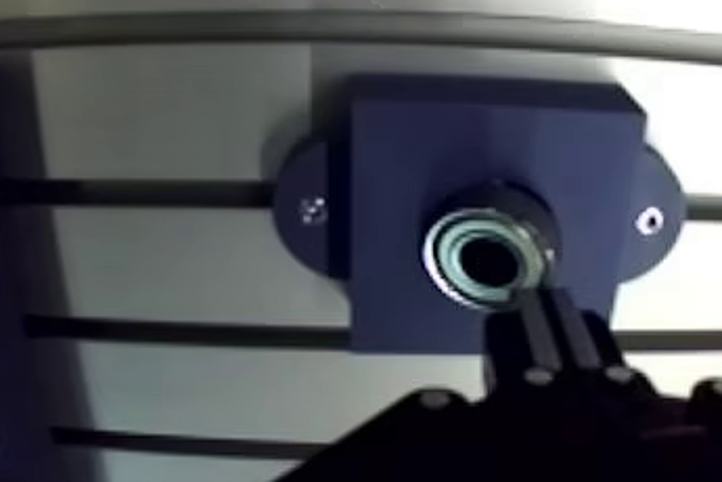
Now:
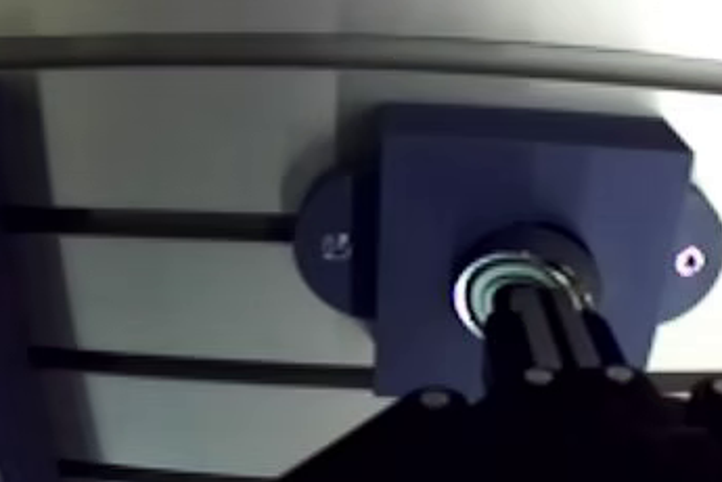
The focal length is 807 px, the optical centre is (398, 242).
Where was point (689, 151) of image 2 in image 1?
[642, 113]
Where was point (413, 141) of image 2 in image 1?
[381, 107]
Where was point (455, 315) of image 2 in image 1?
[424, 273]
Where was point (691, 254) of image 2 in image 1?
[652, 215]
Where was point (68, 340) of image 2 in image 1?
[61, 309]
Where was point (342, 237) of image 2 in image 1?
[318, 201]
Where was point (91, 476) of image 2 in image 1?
[84, 444]
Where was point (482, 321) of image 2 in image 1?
[452, 280]
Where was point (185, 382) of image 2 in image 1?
[172, 347]
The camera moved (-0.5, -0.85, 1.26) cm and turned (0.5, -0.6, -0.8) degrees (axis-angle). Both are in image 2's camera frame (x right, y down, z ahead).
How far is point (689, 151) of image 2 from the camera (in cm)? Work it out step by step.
Same point in image 1: (642, 113)
Lens distortion: too large to triangulate
Depth by eye ≈ 18.3 cm
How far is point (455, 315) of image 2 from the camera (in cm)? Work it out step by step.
Same point in image 1: (424, 273)
Lens distortion: small
Corrected for the turn = (424, 273) rotated by (-0.5, 0.6, 0.8) degrees = (432, 280)
Parallax in y = 280 − 315 = -35 px
Pixels from centre = 280 − 242 = 38 px
Depth = (focal length × move down − pixels from centre × move ahead) ÷ parallax = (807 × (-0.85) − 38 × 1.26) ÷ (-35) = (-685.95 − 47.88) ÷ (-35) = -733.83 ÷ (-35) = 21.0 cm
